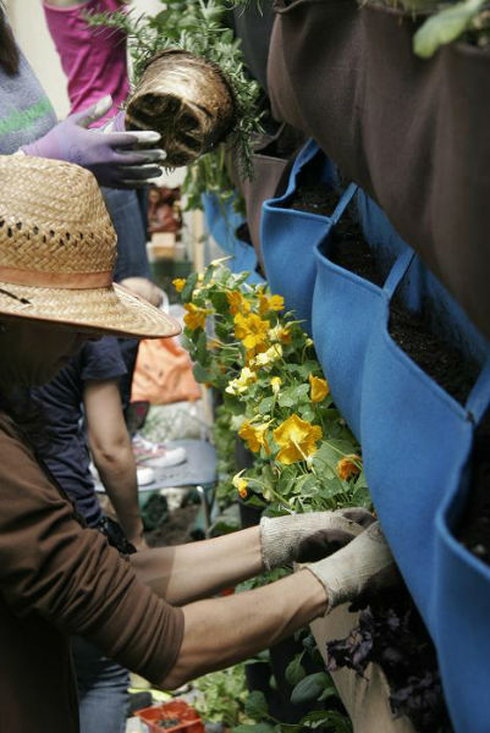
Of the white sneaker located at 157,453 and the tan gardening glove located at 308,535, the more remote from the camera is the white sneaker.
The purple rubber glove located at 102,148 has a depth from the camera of 2.39 m.
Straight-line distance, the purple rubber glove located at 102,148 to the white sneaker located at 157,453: 1.87 m.
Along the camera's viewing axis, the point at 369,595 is 1.94 m out.
